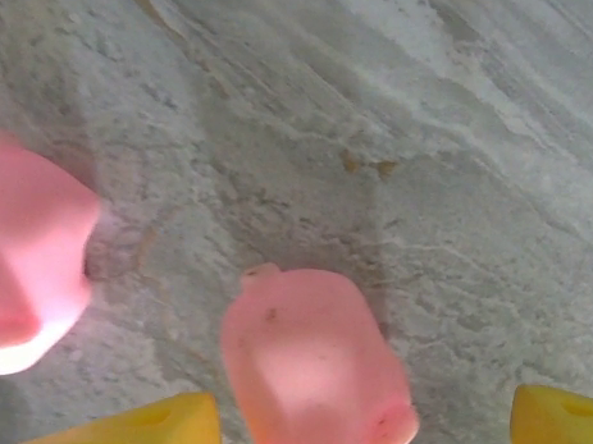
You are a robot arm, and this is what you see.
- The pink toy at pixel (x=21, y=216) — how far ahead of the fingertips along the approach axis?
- 1.0 centimeters.
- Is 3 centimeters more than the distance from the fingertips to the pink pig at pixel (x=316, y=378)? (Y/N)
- Y.
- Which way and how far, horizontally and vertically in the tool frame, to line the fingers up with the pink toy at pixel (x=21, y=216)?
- 6.1 centimeters to the left and 3.6 centimeters up.
